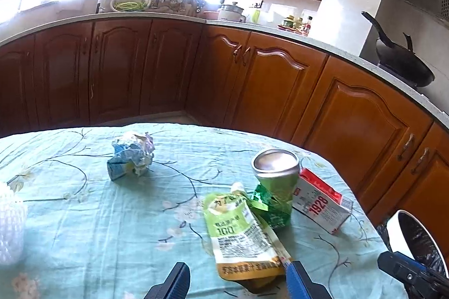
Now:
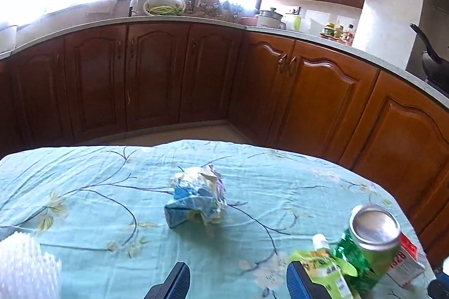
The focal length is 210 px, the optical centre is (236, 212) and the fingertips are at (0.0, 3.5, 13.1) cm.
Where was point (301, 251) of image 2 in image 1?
[217, 193]
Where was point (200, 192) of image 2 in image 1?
[131, 146]
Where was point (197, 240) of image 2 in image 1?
[130, 188]
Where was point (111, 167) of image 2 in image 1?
[70, 142]
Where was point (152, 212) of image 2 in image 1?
[99, 170]
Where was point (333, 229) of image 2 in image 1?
[254, 182]
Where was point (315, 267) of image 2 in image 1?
[226, 202]
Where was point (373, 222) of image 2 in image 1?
[273, 158]
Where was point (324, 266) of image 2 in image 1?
[233, 201]
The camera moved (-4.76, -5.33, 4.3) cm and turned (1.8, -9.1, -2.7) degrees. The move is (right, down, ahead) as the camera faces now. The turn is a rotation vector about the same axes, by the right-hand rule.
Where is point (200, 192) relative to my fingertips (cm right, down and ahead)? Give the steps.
Match in image 1: (131, 146)
Lens distortion: too large to triangulate
Estimated depth ≈ 17.8 cm
Right of the camera = (x - centre x) · depth / focal length = (200 - 236) · 17.8 / 210 = -3.1 cm
Down from the camera = (y - centre y) · depth / focal length = (192 - 212) · 17.8 / 210 = -1.7 cm
From the fingertips = (right, down, depth) - fingertips = (-3.1, -1.7, 17.8) - (0.0, 3.5, 13.1) = (-3.1, -5.2, 4.7) cm
Between the fingers? no
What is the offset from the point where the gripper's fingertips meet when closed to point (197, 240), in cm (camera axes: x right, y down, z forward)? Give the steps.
Match in image 1: (130, 188)
Lens distortion: too large to triangulate
Estimated depth ≈ 19.8 cm
Right of the camera = (x - centre x) · depth / focal length = (197 - 236) · 19.8 / 210 = -3.7 cm
Down from the camera = (y - centre y) · depth / focal length = (240 - 212) · 19.8 / 210 = 2.6 cm
From the fingertips = (right, down, depth) - fingertips = (-3.7, 2.6, 19.8) - (0.0, 3.5, 13.1) = (-3.7, -0.9, 6.7) cm
Between the fingers? no
